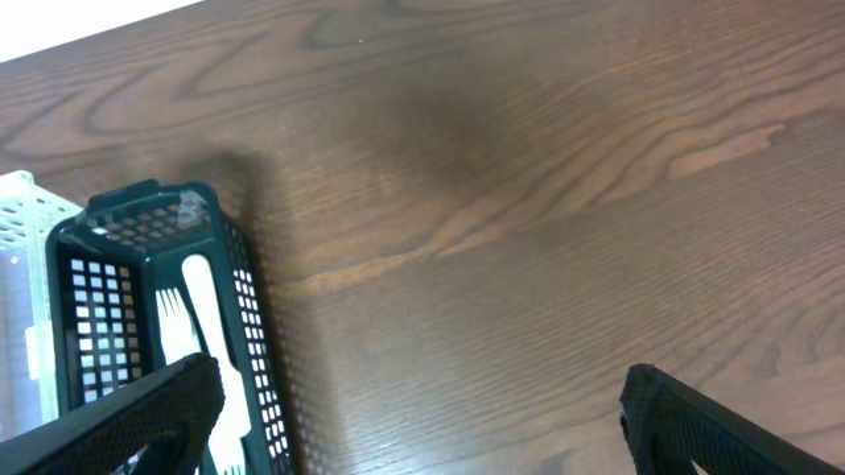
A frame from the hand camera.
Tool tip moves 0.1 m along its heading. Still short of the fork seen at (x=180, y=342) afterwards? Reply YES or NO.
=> YES
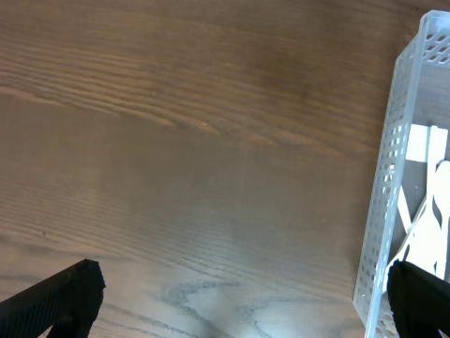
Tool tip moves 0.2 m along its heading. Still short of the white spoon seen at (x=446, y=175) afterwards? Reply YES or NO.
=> YES
